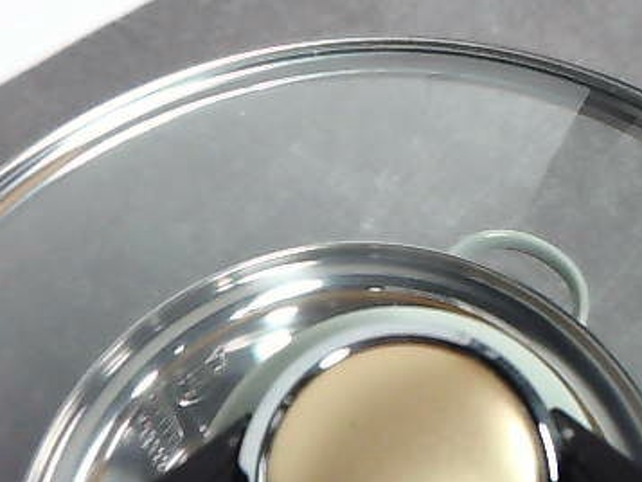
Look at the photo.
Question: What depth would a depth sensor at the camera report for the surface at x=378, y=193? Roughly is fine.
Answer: That's 21 inches.

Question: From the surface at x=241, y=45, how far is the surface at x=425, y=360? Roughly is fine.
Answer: They're about 23 inches apart.

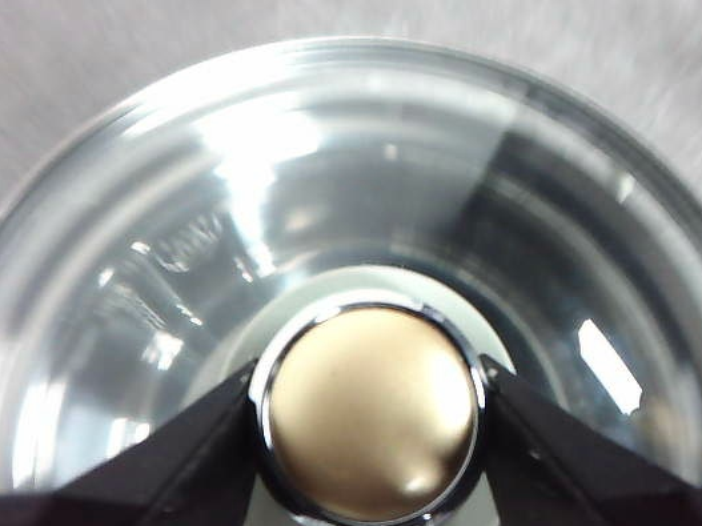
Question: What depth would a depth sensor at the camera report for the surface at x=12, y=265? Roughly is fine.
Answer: That's 8 inches.

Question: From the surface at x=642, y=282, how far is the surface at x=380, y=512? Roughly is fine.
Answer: They're about 6 inches apart.

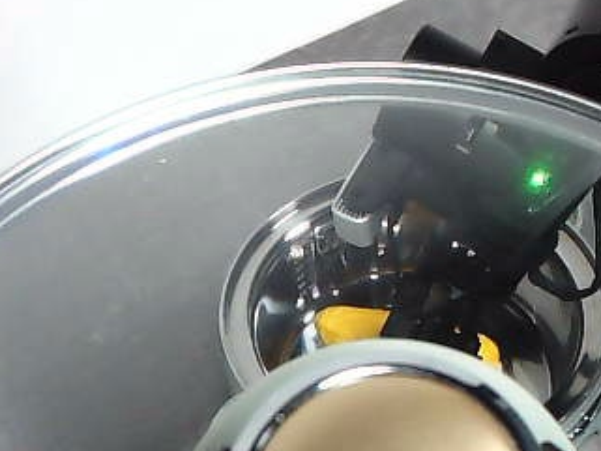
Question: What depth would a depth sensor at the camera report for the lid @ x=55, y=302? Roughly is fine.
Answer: That's 24 inches.

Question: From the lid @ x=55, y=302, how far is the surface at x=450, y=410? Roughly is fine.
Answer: They're about 21 inches apart.

